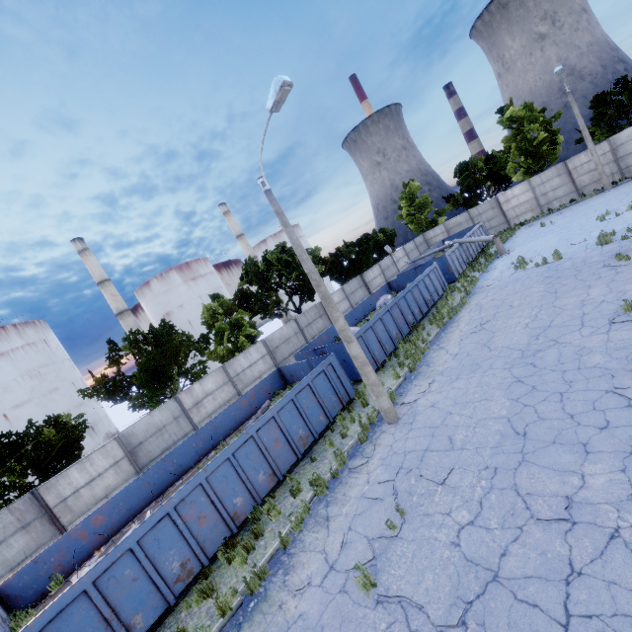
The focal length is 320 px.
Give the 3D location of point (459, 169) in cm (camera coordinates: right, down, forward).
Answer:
(1689, -1724, 3716)

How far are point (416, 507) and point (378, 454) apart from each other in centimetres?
245

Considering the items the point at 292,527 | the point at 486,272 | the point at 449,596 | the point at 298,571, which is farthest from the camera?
the point at 486,272

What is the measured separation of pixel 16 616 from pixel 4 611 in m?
0.34

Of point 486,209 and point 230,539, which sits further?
point 486,209

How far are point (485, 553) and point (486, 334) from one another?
9417 mm

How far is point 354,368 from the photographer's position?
15.1m

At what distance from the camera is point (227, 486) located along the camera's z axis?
9.38 m

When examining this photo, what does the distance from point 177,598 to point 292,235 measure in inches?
403

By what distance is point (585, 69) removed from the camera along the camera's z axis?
243ft

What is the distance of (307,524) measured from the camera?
827cm

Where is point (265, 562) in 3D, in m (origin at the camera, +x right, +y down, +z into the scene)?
(-1.24, 6.00, 7.70)

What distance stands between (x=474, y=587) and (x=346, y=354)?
408 inches

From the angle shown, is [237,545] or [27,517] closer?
[237,545]

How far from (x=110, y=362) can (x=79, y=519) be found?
8.05 m

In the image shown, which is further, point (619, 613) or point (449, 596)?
point (449, 596)

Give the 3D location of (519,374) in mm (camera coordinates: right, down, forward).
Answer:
(6136, 1768, 9508)

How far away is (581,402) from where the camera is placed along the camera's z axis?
7.36 meters

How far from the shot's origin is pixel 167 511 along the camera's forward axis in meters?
8.21

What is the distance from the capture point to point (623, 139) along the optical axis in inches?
1001

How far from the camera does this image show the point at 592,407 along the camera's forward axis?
23.2 ft

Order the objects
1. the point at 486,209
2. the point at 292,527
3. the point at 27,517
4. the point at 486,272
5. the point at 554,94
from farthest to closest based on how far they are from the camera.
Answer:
the point at 554,94
the point at 486,209
the point at 486,272
the point at 27,517
the point at 292,527

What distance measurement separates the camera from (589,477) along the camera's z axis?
5.71 m
